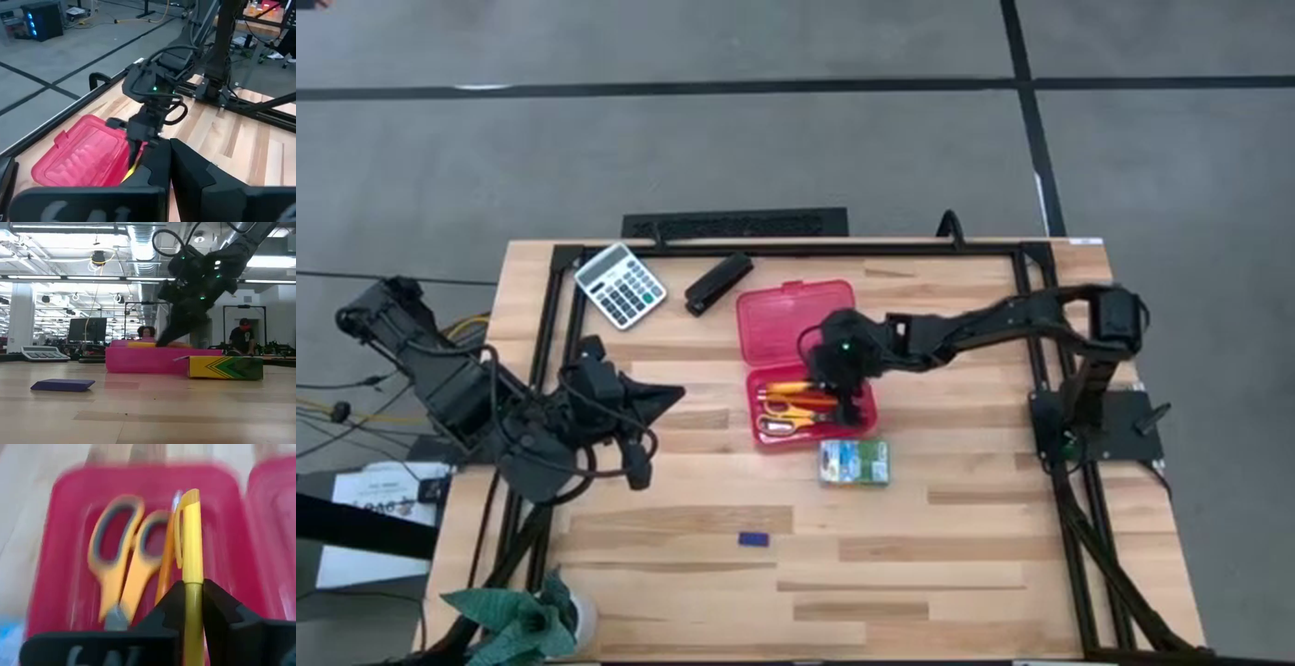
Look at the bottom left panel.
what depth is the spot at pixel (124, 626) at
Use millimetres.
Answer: 140mm
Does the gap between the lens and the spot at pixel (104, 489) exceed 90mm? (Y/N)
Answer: Y
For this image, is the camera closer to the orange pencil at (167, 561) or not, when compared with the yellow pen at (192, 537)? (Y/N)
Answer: N
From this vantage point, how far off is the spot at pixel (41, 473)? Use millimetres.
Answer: 211mm
